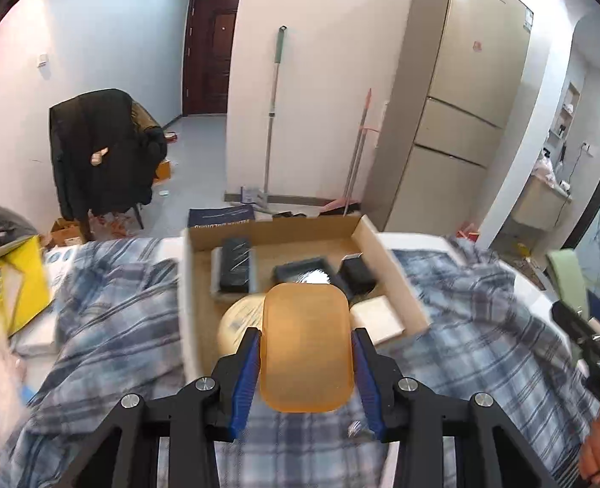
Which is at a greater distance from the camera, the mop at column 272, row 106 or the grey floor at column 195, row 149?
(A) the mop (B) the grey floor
B
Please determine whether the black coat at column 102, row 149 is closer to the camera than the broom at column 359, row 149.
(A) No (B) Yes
B
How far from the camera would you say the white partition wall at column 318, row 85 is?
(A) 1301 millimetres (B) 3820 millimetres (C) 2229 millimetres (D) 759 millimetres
A
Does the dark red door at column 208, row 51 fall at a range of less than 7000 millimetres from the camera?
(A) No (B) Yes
B
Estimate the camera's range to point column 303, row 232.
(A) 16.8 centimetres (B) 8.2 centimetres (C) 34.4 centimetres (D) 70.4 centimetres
C
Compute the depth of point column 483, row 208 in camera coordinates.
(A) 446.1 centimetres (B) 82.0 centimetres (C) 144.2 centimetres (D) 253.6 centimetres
C
